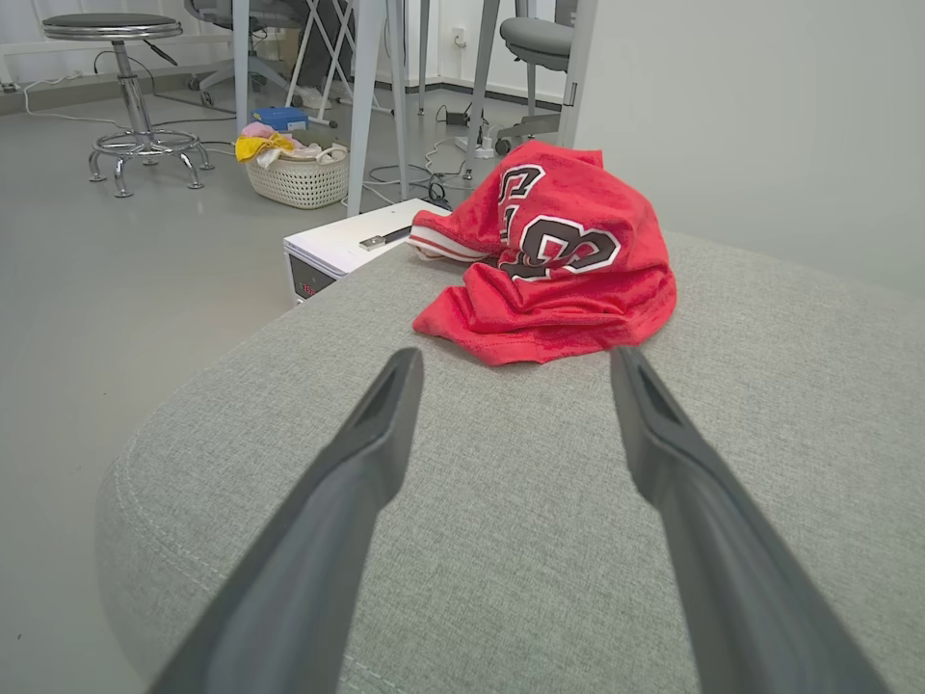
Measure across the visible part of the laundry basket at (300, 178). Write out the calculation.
True span ≈ 13.1 cm
Endpoints: (297, 160), (305, 208)
Span in pixels = √((305 − 297)² + (208 − 160)²) = 49 px
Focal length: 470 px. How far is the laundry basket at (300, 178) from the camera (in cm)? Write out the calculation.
Depth = focal length × true span ÷ span in pixels = 470 × 13.1 ÷ 49 = 125.7 cm
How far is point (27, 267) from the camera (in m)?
1.050
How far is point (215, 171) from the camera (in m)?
1.619
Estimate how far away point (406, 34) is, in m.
2.594
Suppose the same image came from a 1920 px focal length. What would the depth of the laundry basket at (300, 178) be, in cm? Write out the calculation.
Depth = focal length × true span ÷ span in pixels = 1920 × 13.1 ÷ 49 = 513.3 cm
